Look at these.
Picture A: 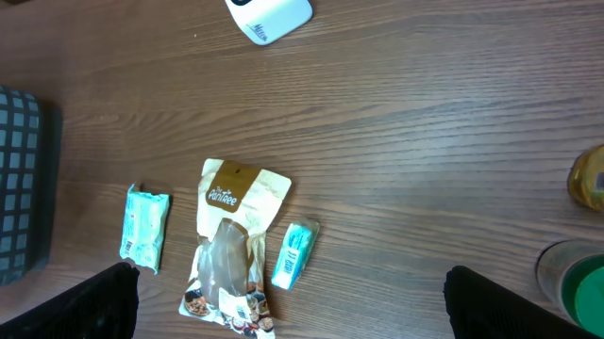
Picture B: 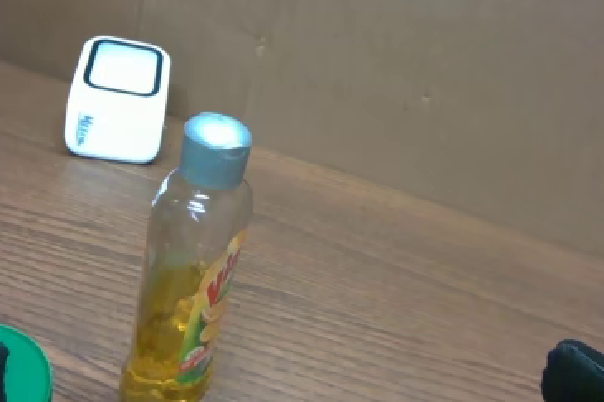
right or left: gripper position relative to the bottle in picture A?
left

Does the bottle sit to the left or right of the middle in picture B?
left

